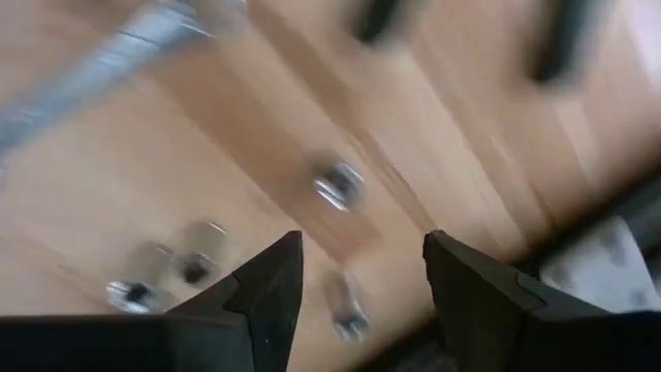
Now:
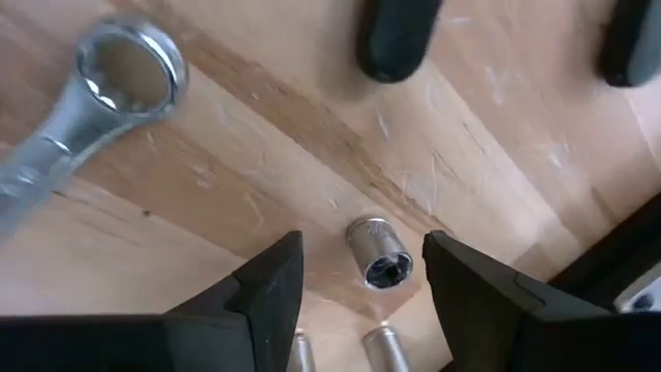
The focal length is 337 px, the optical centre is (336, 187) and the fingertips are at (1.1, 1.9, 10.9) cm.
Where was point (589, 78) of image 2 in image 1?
[526, 82]
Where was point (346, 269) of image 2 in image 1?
[318, 201]
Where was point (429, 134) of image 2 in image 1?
[401, 104]
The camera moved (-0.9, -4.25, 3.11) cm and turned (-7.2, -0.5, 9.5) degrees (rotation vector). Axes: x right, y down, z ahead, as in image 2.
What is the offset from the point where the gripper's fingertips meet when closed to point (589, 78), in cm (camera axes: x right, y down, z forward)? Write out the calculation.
Same point in image 1: (526, 82)
Lens distortion: small
Without the rotation = (526, 82) rotated by (7.2, 0.5, -9.5) degrees = (516, 0)
Parallax in y = 0 - 78 = -78 px
Pixels from centre = 0 - 187 = -187 px
Depth = (focal length * move down - pixels from centre * move ahead) / parallax = (337 * (-4.25) - (-187) * 3.11) / (-78) = (-1432.25 - (-581.57)) / (-78) = -850.68 / (-78) = 10.9 cm
Right of the camera = (x - centre x) * depth / focal length = (589 - 336) * 10.9 / 337 = 8.2 cm
Down from the camera = (y - centre y) * depth / focal length = (78 - 187) * 10.9 / 337 = -3.5 cm
From the fingertips = (right, down, depth) - fingertips = (8.2, -3.5, 10.9) - (1.1, 1.9, 10.9) = (7.1, -5.4, 0.0) cm
If I closed now, would that point be between the fingertips? no
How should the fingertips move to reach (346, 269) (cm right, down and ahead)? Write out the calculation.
Same point in image 1: (318, 201)
Lens distortion: small
Without the rotation = (318, 201) rotated by (7.2, 0.5, -9.5) degrees = (320, 161)
Parallax in y = 161 - 269 = -108 px
Pixels from centre = 161 - 187 = -26 px
Depth = (focal length * move down - pixels from centre * move ahead) / parallax = (337 * (-4.25) - (-26) * 3.11) / (-108) = (-1432.25 - (-80.86)) / (-108) = -1351.39 / (-108) = 12.5 cm
Right of the camera = (x - centre x) * depth / focal length = (346 - 336) * 12.5 / 337 = 0.4 cm
Down from the camera = (y - centre y) * depth / focal length = (269 - 187) * 12.5 / 337 = 3.0 cm
From the fingertips = (right, down, depth) - fingertips = (0.4, 3.0, 12.5) - (1.1, 1.9, 10.9) = (-0.7, 1.1, 1.6) cm
If I closed now, would that point be between the fingertips? maybe
